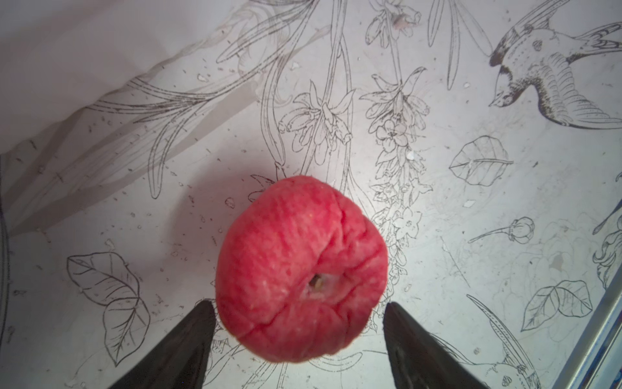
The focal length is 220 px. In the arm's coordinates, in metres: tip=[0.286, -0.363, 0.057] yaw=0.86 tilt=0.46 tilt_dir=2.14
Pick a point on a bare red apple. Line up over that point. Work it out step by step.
Bare red apple: pixel (301, 269)
Spot straight below the gripper: (300, 314)
Gap right in the picture ≈ -0.002 m
Gap up in the picture ≈ 0.026 m
Picture right, in the arm's axes = (cos(yaw), sin(yaw)) = (cos(0.86), sin(0.86)) = (0.652, 0.758)
Picture up, in the arm's axes = (-sin(yaw), cos(yaw)) = (-0.758, 0.652)
Move = gap right × picture right + gap up × picture up = -0.002 × (0.652, 0.758) + 0.026 × (-0.758, 0.652) = (-0.021, 0.015) m
New position = tip + move = (0.286, -0.363) + (-0.021, 0.015) = (0.265, -0.348) m
Distance to move = √((-0.021)² + 0.015²) = 0.026 m
Lined up before the move (within 0.02 m)? 0.026 ≥ 0.02, so no
